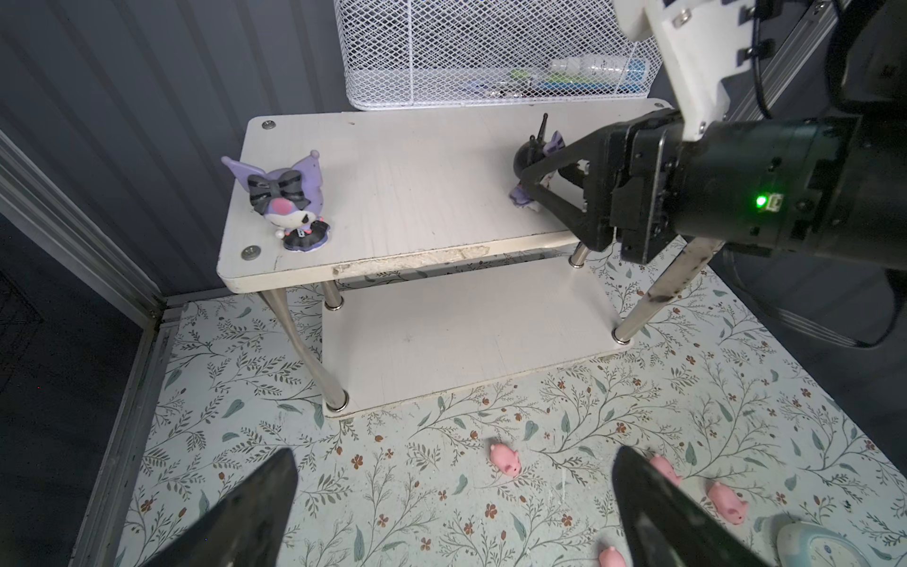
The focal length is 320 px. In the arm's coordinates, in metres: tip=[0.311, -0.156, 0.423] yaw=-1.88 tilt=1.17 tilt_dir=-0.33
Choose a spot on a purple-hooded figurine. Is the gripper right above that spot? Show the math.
Purple-hooded figurine: at (290, 206)
Spot straight below the gripper: (433, 549)
Error right in the image: about -0.093 m
Error up in the image: about 0.131 m
Image right, in the arm's axes = (cos(yaw), sin(yaw)) = (cos(-1.88), sin(-1.88)) = (-0.304, -0.953)
Image up, in the arm's axes = (-sin(yaw), cos(yaw)) = (0.953, -0.304)
Move = error right * image right + error up * image up = -0.093 * (-0.304, -0.953) + 0.131 * (0.953, -0.304) = (0.153, 0.049) m
New position = tip + move = (0.311, -0.156) + (0.153, 0.049) = (0.464, -0.107) m
Distance to move = sqrt(0.153^2 + 0.049^2) = 0.161 m
Lined up (within 0.02 m)? 0.161 >= 0.02, so no
